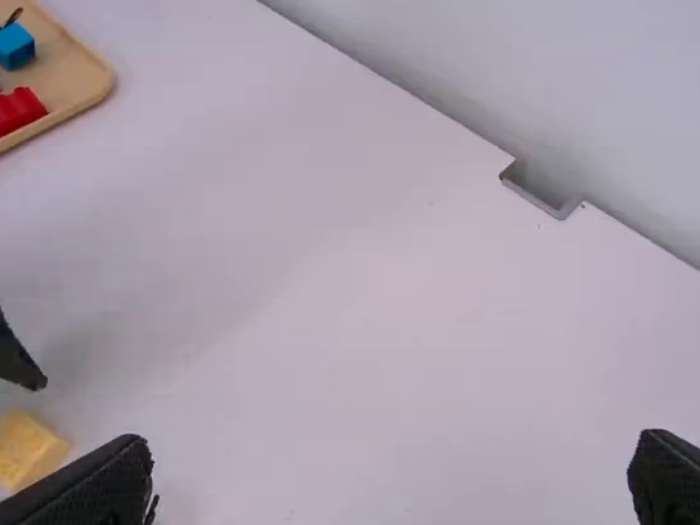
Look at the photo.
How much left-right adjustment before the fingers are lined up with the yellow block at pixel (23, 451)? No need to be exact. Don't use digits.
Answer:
Left by eight inches.
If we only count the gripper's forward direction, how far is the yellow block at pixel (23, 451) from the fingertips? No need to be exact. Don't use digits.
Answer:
Five inches.
